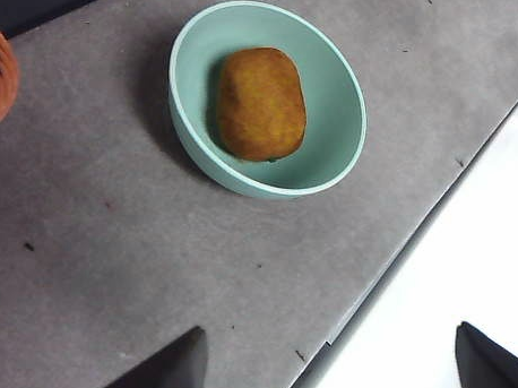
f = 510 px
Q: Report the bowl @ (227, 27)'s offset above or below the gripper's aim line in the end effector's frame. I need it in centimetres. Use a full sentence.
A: The up/down offset of the bowl @ (227, 27) from the tool axis, in the gripper's own frame, is 6.9 centimetres up.
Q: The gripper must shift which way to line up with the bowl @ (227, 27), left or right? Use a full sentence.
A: For alignment with the bowl @ (227, 27), the direction of travel is left.
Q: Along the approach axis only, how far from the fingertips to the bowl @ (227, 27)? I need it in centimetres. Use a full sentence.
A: Moving straight along its axis, the tool tip reaches the level of the bowl @ (227, 27) after 22.5 centimetres.
